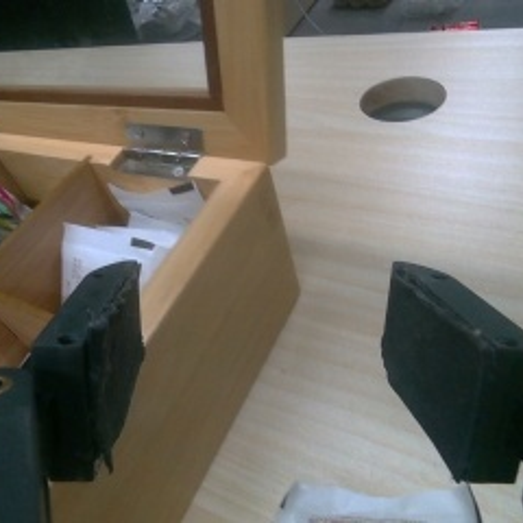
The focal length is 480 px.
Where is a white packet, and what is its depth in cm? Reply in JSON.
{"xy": [314, 497], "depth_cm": 15.6}
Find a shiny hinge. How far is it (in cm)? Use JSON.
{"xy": [164, 149], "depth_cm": 18.5}
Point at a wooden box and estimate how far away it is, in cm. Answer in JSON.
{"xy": [221, 290], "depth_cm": 15.4}
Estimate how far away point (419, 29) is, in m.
1.494
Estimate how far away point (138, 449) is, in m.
0.134
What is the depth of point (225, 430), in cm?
17.8
